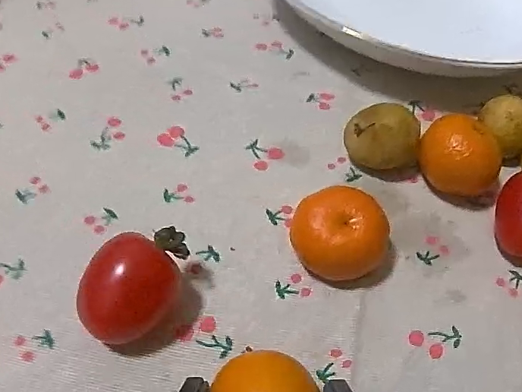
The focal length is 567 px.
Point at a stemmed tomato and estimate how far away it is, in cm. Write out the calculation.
Position in the image: (128, 287)
Opposite edges: (117, 348), (141, 234)
Span in the image = √((141 - 117)² + (348 - 234)²) = 116 px
Actual span ≈ 3.7 cm
Distance from the camera = focal length × actual span / span in the image = 567 × 3.7 / 116 = 18.1 cm
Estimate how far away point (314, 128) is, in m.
0.243
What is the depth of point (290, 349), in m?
0.189
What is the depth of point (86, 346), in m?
0.183
